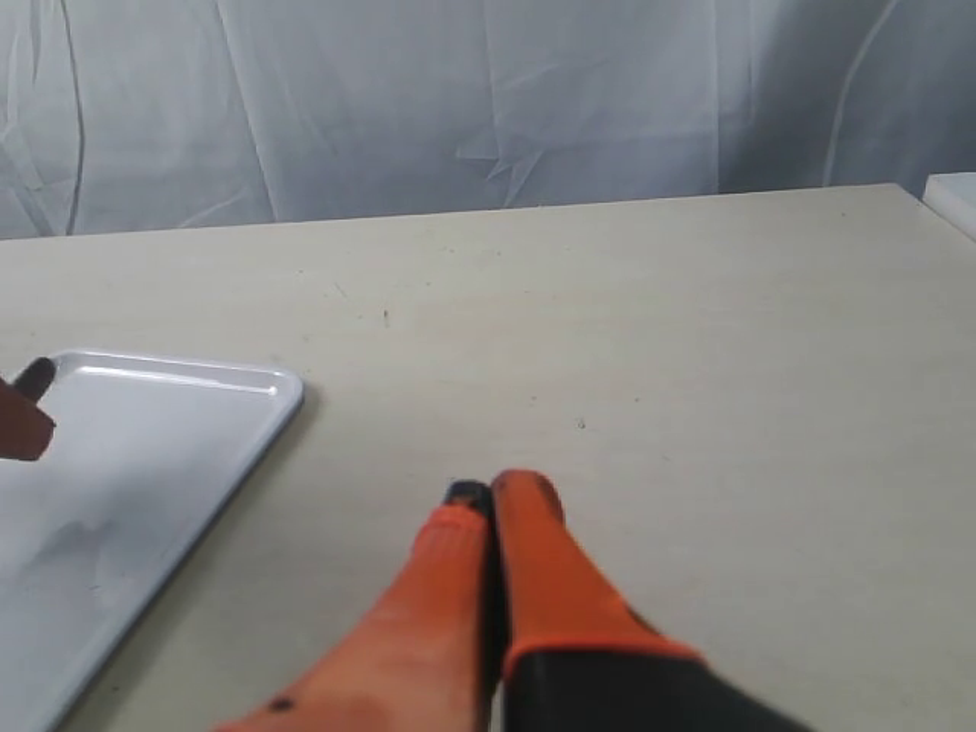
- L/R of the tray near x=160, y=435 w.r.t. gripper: Left.
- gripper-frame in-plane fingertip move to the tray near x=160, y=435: Left 176 mm; down 121 mm.
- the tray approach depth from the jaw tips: 269 mm.
